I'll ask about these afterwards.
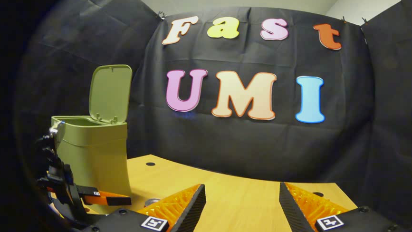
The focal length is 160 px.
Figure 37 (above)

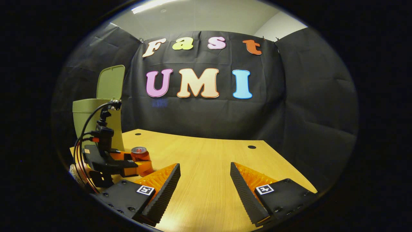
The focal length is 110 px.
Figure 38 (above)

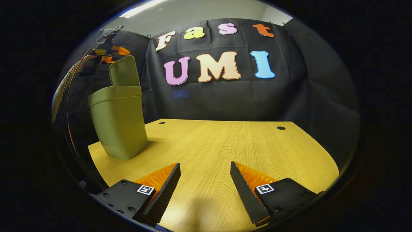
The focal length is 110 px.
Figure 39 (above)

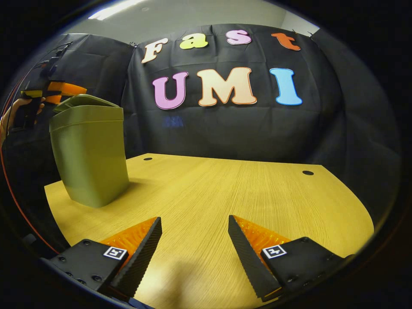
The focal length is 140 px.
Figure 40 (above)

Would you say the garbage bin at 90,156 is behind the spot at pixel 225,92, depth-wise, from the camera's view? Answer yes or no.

No.

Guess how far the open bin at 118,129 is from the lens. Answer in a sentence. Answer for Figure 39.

I'd estimate 10.4 in.

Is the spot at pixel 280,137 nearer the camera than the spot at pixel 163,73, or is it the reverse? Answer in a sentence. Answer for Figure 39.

The spot at pixel 280,137 is nearer.

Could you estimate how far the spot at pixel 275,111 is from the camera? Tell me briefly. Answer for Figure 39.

26.2 in.

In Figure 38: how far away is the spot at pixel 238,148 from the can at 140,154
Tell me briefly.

20.6 in or so.

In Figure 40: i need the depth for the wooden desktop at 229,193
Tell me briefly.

Depth: 15.1 in.

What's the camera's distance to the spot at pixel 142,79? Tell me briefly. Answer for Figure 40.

Depth: 37.0 in.

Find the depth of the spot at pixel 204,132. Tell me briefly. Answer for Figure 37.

Maybe 35.3 in.

